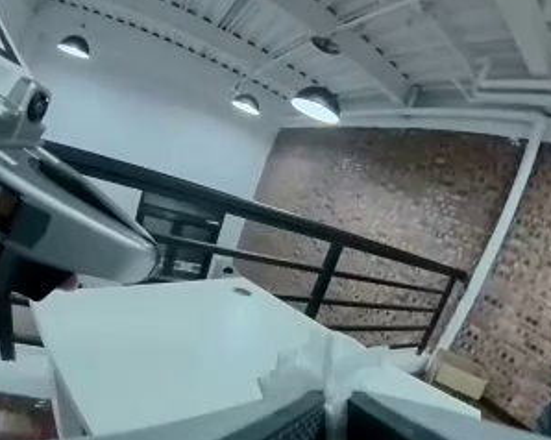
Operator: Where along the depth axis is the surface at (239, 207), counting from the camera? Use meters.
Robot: 1.159 meters
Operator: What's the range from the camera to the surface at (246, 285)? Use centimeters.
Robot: 87.2 centimeters
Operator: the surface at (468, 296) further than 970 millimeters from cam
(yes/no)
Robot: Yes
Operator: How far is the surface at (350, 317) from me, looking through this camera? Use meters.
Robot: 3.236 meters
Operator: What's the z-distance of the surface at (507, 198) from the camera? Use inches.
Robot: 78.4 inches
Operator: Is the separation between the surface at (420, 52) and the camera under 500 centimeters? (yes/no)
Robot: Yes
